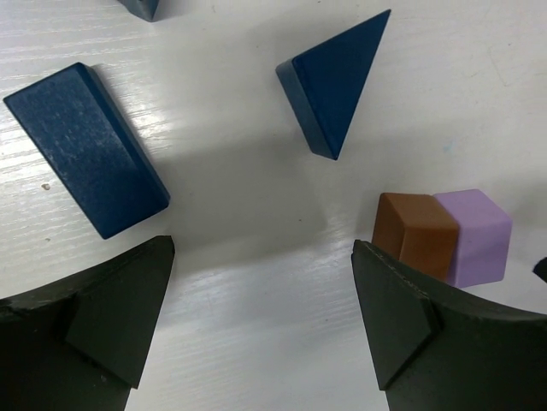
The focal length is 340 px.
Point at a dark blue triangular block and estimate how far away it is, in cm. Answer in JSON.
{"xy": [335, 81], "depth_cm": 12.0}
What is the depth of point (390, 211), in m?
0.161
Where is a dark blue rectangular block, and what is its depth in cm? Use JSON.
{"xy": [87, 147], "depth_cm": 12.1}
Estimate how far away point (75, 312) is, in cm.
7.8
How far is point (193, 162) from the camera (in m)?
0.145
